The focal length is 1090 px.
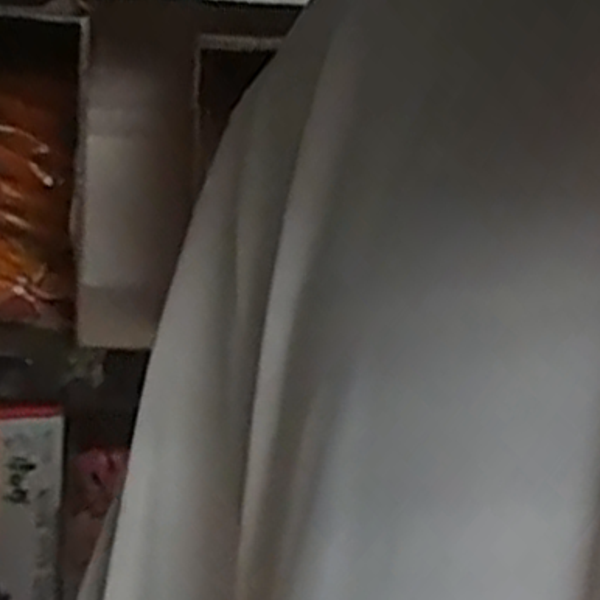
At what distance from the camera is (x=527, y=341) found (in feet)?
0.689

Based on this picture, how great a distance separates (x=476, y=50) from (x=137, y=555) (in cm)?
18.2

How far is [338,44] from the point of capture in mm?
281

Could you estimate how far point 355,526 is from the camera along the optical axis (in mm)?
227

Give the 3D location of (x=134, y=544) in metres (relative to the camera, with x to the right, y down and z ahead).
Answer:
(-0.050, 0.074, 0.331)

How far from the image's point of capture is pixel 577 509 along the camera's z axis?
18.9 cm

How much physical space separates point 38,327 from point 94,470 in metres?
0.247

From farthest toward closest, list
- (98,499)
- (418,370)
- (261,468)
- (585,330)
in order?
(98,499)
(261,468)
(418,370)
(585,330)

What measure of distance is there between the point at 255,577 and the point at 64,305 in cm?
104.1

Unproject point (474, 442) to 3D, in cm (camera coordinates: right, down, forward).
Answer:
(3.3, 2.7, 21.0)

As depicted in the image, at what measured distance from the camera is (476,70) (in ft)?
0.809

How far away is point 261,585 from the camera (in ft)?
0.876

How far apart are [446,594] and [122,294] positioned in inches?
41.27

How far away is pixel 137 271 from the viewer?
1.275 meters

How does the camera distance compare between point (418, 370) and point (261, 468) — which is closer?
point (418, 370)

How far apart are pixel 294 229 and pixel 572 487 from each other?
0.106m

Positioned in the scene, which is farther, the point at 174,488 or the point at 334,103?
the point at 174,488

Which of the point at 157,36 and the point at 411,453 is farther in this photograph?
the point at 157,36

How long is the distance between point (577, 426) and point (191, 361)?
0.518ft

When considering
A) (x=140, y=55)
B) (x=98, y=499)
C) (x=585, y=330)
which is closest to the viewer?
(x=585, y=330)

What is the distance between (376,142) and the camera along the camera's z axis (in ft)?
0.862

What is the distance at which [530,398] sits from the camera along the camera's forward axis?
205 millimetres

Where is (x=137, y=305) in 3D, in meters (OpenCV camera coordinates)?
(-0.189, 0.006, 1.258)
